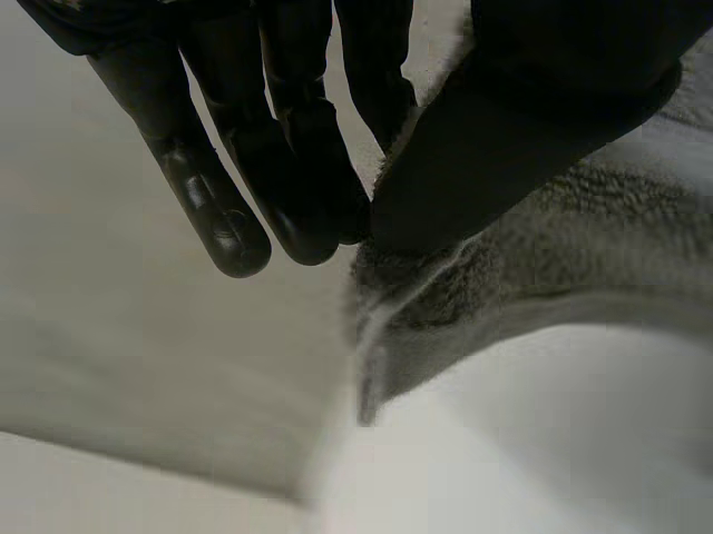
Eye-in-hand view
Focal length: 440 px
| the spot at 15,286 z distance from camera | 47.8 centimeters |
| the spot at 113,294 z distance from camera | 51.6 centimeters |
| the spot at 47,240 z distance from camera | 48.2 centimeters |
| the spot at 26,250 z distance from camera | 47.6 centimeters |
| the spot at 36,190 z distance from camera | 47.0 centimeters |
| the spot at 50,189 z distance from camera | 47.5 centimeters |
